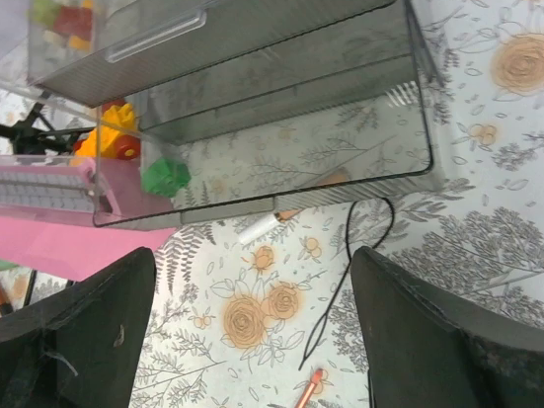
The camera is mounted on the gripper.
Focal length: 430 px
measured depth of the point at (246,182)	37.7cm.
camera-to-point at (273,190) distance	36.2cm.
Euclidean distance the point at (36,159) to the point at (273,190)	19.6cm.
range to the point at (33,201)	31.4cm.
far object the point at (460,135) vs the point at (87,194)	The point at (87,194).
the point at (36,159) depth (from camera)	33.8cm.
